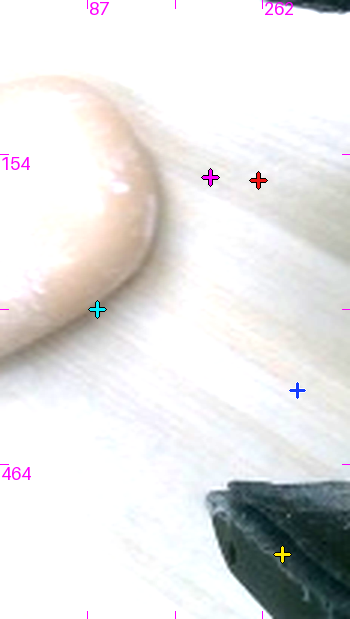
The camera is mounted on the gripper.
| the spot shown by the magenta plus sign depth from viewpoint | 0.154 m |
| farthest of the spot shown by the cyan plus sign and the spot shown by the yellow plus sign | The spot shown by the cyan plus sign |
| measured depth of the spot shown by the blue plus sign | 0.145 m |
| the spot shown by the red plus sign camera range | 0.150 m |
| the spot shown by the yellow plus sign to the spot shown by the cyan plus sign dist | 0.097 m |
